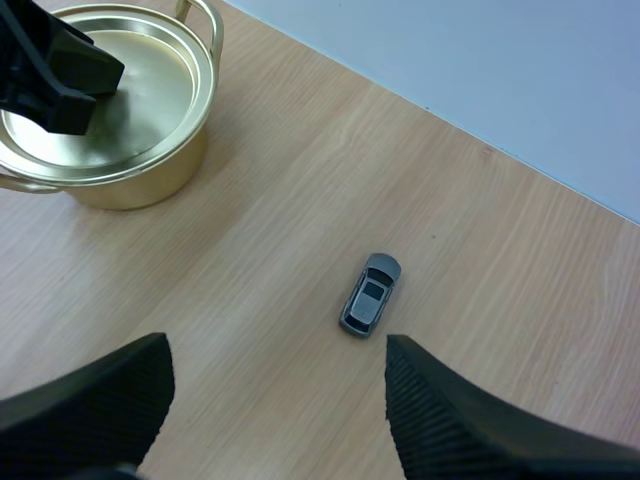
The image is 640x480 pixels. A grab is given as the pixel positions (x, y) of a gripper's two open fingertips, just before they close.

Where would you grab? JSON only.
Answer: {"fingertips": [[341, 281], [399, 309]]}

